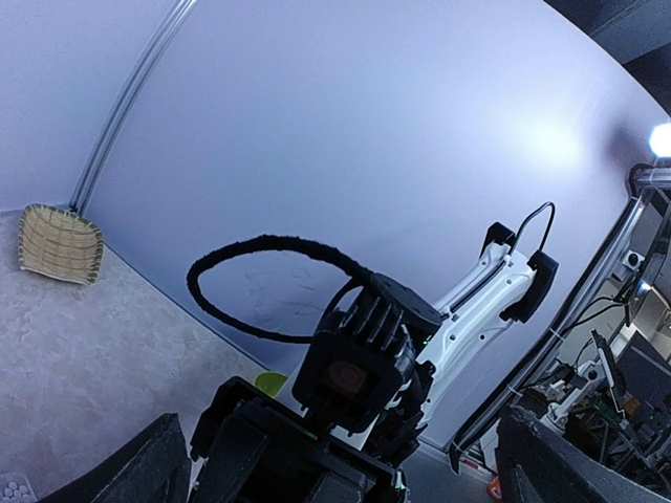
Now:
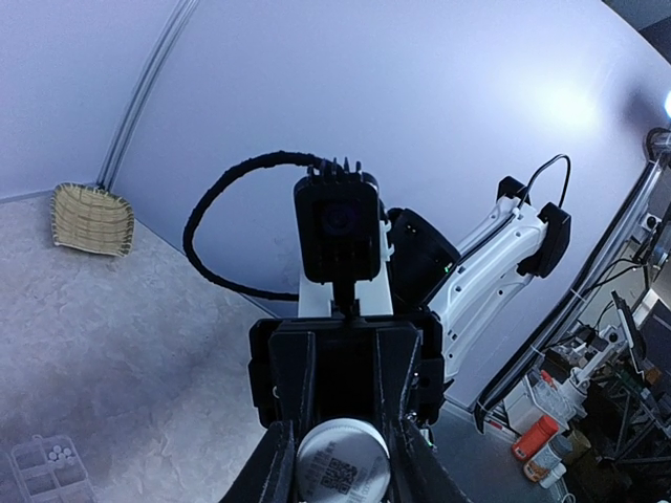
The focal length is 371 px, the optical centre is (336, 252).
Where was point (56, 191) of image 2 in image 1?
[25, 211]
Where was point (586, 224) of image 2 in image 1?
[567, 262]
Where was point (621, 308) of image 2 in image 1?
[601, 347]
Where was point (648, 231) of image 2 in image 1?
[630, 268]
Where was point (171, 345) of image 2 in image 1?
[134, 381]
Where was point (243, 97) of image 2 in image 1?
[220, 126]
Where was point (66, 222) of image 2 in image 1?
[34, 245]
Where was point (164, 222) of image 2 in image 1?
[135, 250]
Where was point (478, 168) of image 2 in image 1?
[457, 205]
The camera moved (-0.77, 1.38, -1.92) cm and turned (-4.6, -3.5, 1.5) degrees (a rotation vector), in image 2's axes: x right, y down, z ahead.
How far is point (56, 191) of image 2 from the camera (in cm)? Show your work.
Match in image 1: (25, 211)
Lens distortion: too large to triangulate
Depth ≈ 53.5 cm
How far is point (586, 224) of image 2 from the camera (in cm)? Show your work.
Match in image 1: (567, 262)
Lens distortion: too large to triangulate
Depth ≈ 63.5 cm
